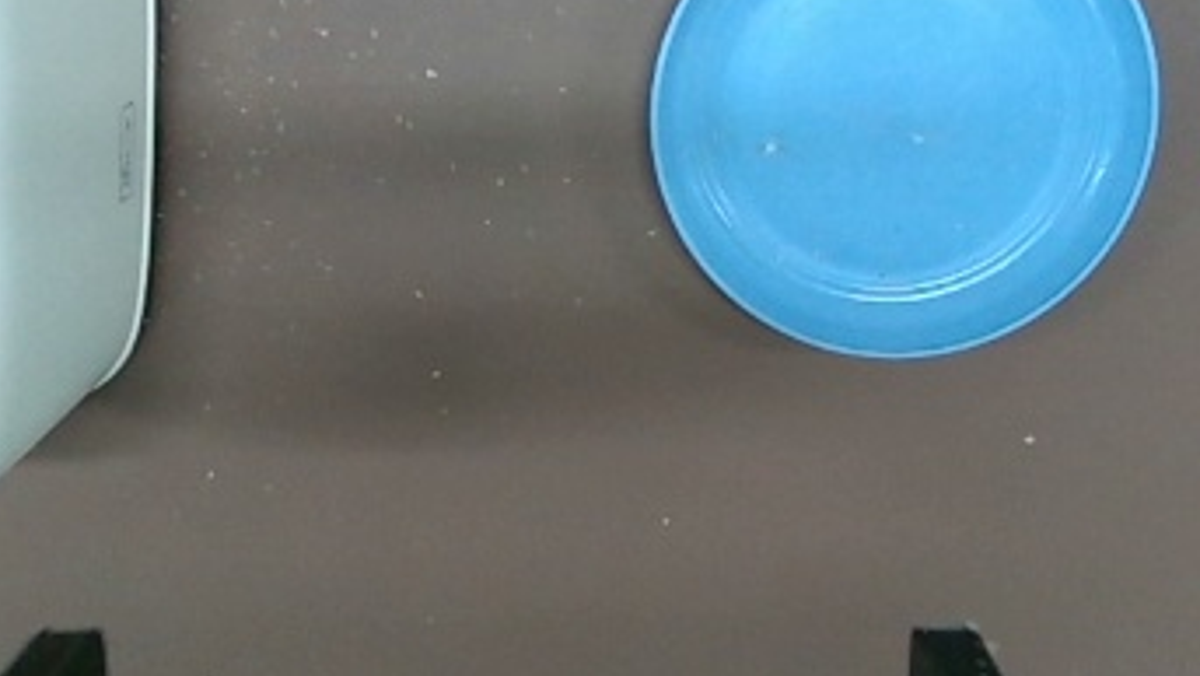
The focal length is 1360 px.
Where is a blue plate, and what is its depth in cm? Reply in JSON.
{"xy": [904, 96], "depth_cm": 54.5}
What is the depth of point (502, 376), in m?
0.577
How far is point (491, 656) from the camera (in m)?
0.604
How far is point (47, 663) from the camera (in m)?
0.140
